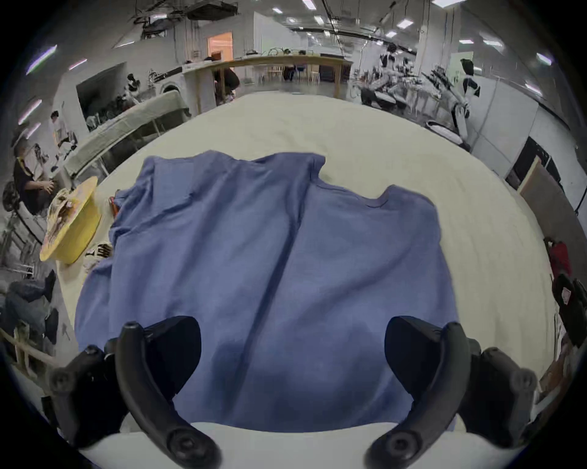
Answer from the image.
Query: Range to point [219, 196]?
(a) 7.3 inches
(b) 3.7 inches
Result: (a)
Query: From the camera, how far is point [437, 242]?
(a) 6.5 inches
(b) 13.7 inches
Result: (a)
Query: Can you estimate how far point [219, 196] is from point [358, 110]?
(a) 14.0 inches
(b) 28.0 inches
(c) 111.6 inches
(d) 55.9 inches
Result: (b)
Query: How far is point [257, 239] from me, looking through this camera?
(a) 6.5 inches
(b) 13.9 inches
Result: (a)
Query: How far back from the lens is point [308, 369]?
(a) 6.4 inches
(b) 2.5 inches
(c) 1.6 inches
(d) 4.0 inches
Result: (d)
